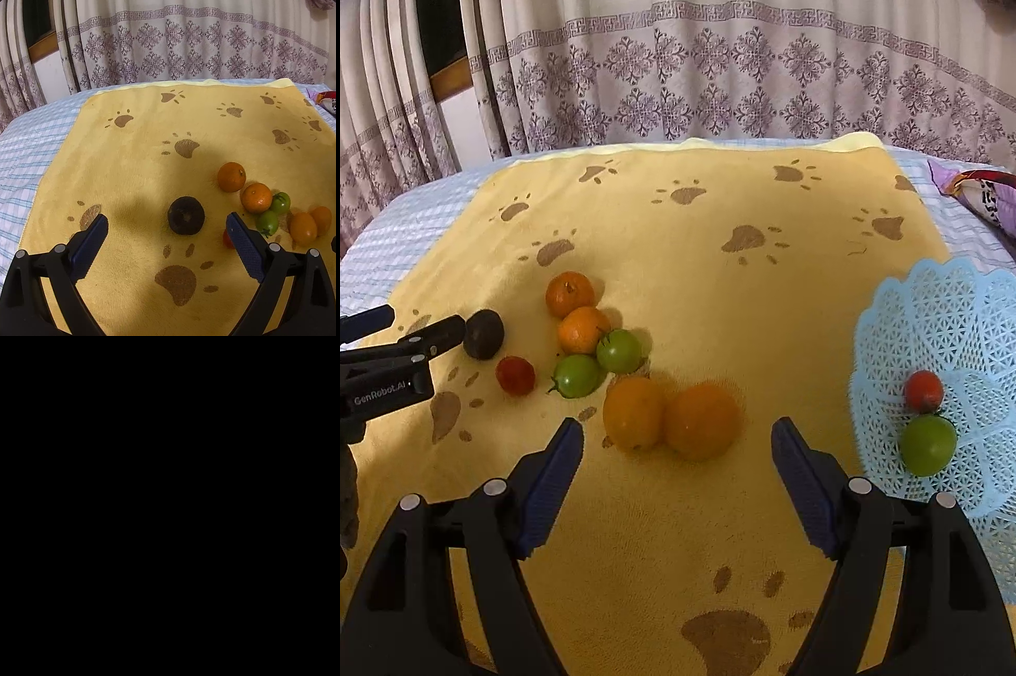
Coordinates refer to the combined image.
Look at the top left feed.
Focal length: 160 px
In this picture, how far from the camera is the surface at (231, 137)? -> 256 millimeters
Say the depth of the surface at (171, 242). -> 154 millimeters
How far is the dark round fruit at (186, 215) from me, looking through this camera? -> 153 millimeters
